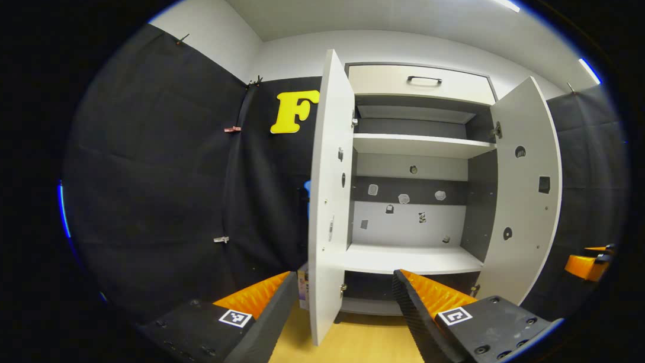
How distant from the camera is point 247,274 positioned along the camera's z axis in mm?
919

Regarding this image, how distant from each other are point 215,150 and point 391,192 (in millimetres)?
947

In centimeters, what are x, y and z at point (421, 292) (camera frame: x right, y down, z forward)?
(6.1, 8.1, 8.9)

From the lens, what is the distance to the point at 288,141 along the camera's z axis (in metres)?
0.905

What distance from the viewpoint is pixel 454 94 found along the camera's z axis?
0.445m

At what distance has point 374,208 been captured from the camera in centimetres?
70.3

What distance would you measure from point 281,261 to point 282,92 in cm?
102.5

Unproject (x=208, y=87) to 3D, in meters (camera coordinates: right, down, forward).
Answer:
(-0.764, -0.692, 0.930)

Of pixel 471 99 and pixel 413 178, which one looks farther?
pixel 413 178

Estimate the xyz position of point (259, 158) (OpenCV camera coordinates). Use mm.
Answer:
(-326, -130, 929)

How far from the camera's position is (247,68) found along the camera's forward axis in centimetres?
104.6

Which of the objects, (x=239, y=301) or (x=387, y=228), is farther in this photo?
(x=387, y=228)

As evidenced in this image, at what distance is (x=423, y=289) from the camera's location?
91 mm

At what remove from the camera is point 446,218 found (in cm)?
63.7

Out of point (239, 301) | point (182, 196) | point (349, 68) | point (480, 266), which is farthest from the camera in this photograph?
point (182, 196)

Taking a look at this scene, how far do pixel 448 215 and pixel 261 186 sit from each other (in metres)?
0.873

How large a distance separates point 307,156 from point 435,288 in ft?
2.742

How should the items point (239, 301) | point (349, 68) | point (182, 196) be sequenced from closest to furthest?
point (239, 301)
point (349, 68)
point (182, 196)

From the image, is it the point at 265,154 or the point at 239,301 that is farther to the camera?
the point at 265,154

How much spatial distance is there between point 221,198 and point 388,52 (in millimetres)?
1404

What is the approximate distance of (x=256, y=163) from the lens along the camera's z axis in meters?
0.929

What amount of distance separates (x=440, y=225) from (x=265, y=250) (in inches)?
33.16

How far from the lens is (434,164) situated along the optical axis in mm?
653
